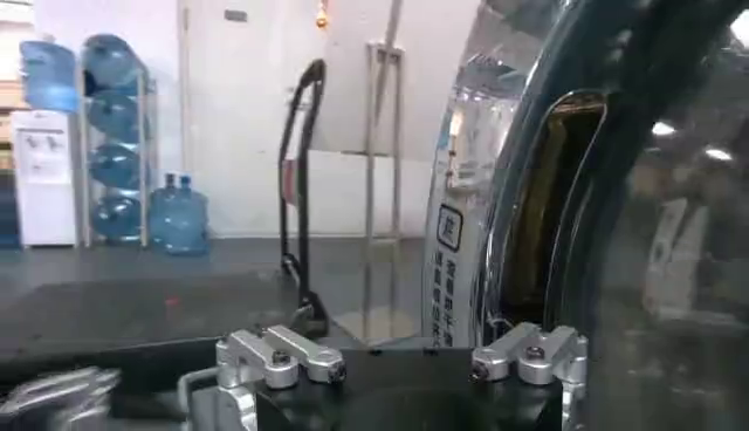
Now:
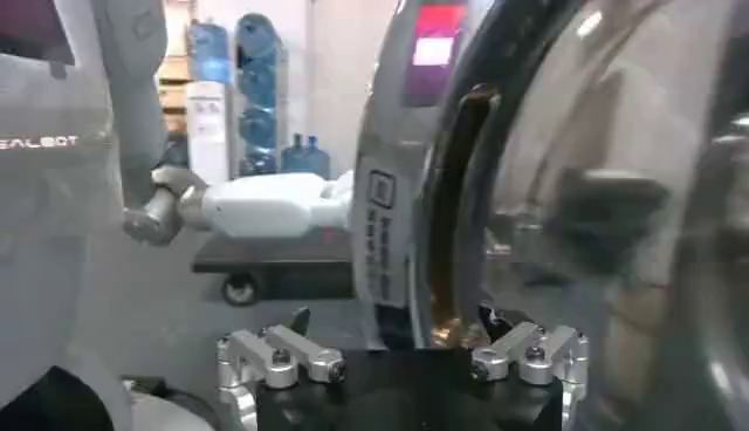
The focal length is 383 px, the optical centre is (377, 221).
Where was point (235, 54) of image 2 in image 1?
[82, 80]
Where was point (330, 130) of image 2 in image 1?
[210, 169]
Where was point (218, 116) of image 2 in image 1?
[60, 152]
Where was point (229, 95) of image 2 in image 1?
[75, 128]
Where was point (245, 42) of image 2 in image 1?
[94, 67]
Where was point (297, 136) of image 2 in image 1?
[170, 176]
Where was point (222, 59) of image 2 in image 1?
[65, 85]
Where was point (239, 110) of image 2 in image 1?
[89, 146]
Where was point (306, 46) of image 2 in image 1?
[179, 76]
